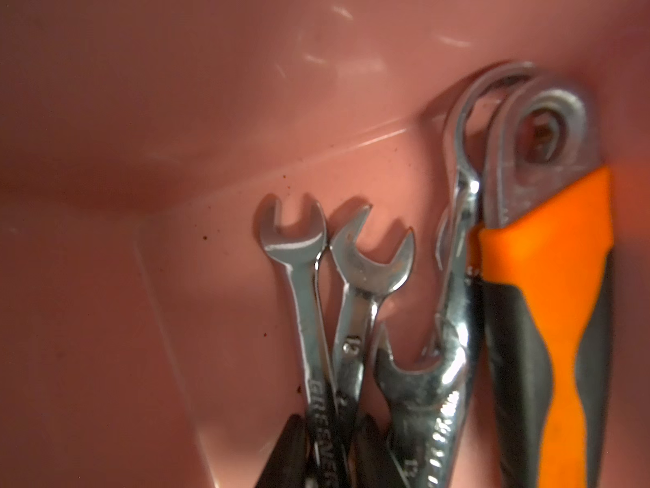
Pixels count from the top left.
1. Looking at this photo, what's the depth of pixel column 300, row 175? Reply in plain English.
Pixel column 300, row 175 sits about 9.2cm away.
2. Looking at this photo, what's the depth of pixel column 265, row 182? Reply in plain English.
Pixel column 265, row 182 sits about 9.3cm away.
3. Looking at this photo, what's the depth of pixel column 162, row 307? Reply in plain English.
Pixel column 162, row 307 sits about 9.8cm away.
